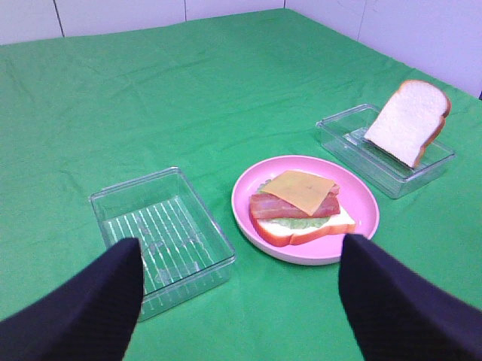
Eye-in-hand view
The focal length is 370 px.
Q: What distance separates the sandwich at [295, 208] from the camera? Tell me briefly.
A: 52.3 cm or so.
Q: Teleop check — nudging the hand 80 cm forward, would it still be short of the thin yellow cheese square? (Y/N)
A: N
